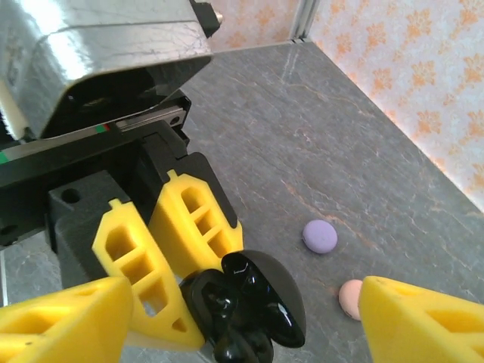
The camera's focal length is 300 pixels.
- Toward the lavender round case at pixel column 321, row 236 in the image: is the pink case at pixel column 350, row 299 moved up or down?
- Up
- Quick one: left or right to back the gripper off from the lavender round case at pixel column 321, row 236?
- Left
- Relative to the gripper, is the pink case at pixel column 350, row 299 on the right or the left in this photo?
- Right
